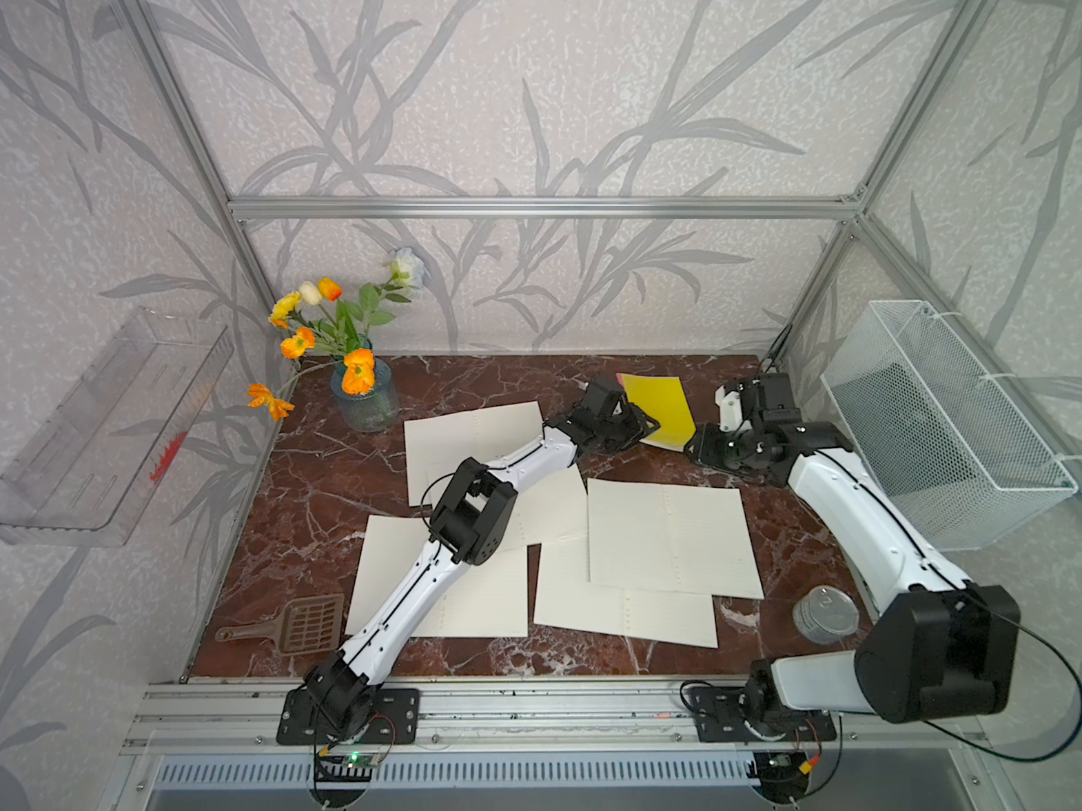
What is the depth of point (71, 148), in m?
0.650
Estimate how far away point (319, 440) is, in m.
1.082
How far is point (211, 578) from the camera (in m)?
0.939
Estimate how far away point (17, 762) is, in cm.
58.2
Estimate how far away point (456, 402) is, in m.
1.144
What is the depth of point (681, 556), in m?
0.908
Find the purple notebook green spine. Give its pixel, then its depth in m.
(679, 538), 0.929 m
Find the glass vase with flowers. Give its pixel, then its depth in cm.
(324, 324), 95.9 cm
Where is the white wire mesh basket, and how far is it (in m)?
(975, 481), 0.607 m
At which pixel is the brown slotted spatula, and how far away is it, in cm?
(330, 609), 84.7 cm
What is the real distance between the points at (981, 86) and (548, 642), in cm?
105.8
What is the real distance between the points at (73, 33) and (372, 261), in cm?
53.0
